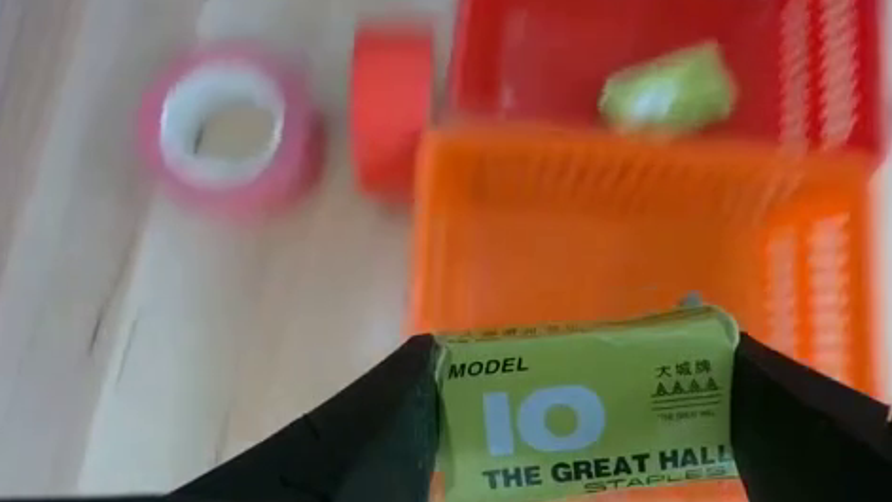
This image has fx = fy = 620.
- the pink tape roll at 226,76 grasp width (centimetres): 6
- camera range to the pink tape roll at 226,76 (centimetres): 24
